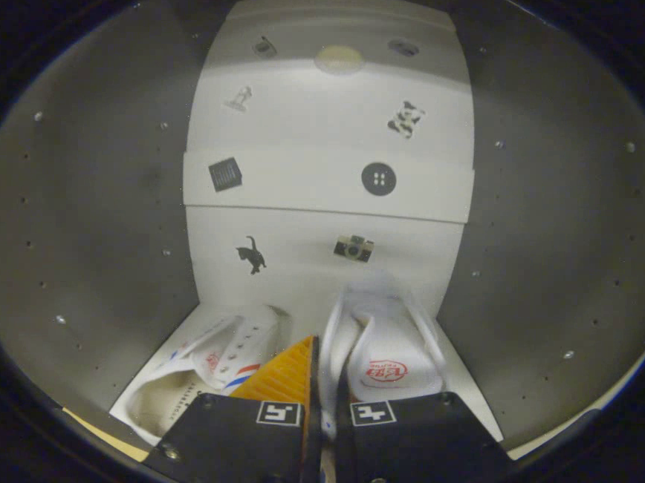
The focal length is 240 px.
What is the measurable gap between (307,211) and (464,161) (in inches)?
8.02

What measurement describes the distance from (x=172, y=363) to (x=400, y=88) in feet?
1.297

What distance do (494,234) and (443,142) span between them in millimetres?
135

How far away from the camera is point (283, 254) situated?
28.7 cm

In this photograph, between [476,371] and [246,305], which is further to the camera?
[246,305]

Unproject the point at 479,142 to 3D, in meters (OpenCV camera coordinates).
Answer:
(0.188, -0.140, 0.225)

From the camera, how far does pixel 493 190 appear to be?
0.210 meters

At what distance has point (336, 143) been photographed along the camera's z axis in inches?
9.77

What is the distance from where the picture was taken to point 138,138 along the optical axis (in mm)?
159

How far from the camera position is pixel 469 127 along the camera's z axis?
0.231 m

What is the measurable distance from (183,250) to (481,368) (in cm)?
38.0

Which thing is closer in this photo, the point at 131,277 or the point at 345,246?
the point at 131,277

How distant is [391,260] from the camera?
28.6cm

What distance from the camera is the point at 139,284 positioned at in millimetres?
187

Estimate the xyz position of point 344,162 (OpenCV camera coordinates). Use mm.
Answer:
(24, -100, 254)

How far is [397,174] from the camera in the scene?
0.837ft

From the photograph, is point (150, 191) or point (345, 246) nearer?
point (150, 191)
